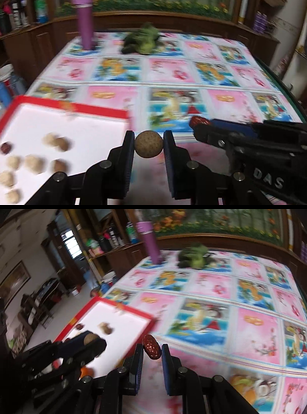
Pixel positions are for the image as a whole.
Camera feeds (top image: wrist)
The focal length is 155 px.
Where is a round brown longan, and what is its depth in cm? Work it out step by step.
Position in the image: (148, 144)
Opposite edges: (148, 130), (148, 158)
Apparent span = 158 - 130 = 28 px
Actual span: about 2.0 cm
Distance from the camera = focal length * actual span / apparent span = 155 * 2.0 / 28 = 11.1 cm
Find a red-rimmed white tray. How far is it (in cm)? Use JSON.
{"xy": [69, 108], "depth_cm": 25.9}
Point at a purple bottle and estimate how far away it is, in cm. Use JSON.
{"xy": [84, 19], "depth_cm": 43.5}
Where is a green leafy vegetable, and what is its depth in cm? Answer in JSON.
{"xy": [144, 41], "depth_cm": 44.7}
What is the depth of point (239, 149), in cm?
9.7
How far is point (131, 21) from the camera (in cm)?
118.6
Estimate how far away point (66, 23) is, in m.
1.12
